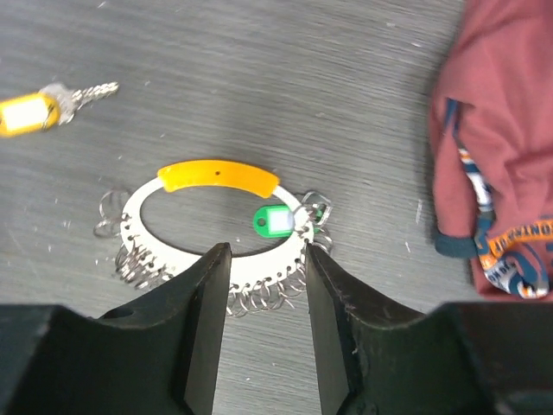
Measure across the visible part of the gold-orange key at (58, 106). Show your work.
Physical size ≈ 2.6 cm
Endpoints: (51, 84), (63, 122)
Size in pixels = √((63 - 51)² + (122 - 84)²) = 40 px
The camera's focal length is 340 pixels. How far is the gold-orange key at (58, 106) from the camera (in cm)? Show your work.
Depth = focal length × physical size / size in pixels = 340 × 2.6 / 40 = 22.1 cm
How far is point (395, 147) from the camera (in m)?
0.231
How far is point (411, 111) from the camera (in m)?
0.227
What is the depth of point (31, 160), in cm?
23.1
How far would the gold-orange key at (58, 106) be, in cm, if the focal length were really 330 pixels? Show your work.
Depth = focal length × physical size / size in pixels = 330 × 2.6 / 40 = 21.4 cm
